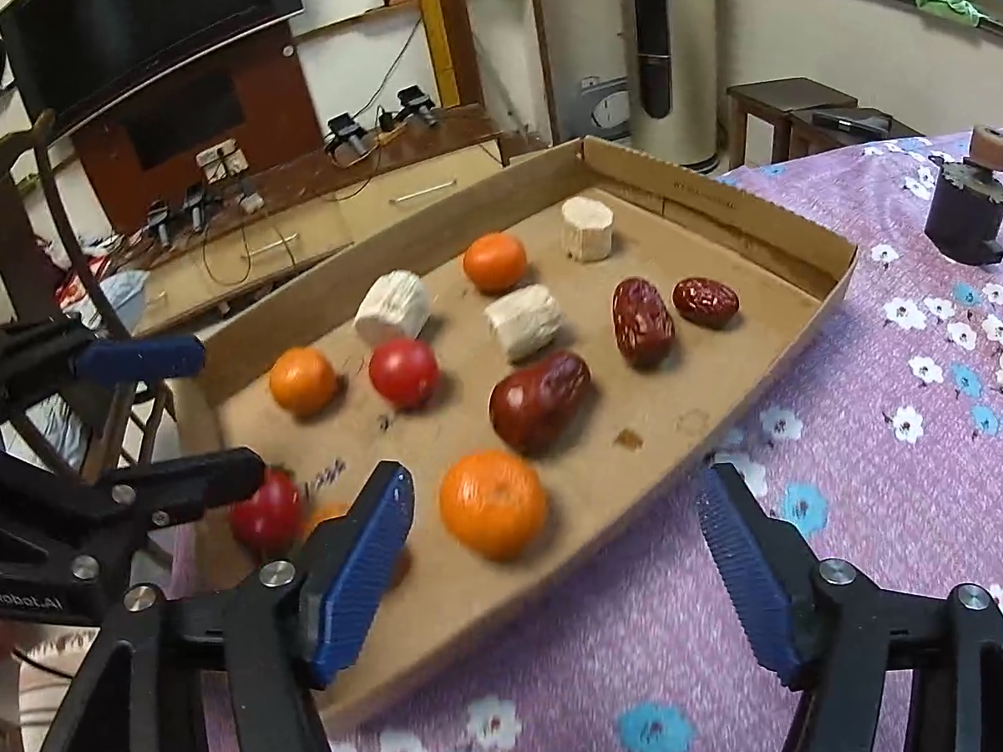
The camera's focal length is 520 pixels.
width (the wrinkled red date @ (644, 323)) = 1.0in
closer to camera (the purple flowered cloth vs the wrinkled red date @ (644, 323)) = the purple flowered cloth
